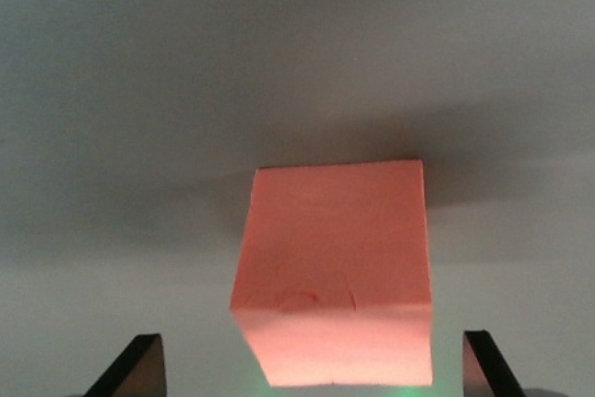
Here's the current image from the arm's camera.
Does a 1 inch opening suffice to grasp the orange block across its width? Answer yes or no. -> No.
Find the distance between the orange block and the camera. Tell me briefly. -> About 6.1 inches from the camera.
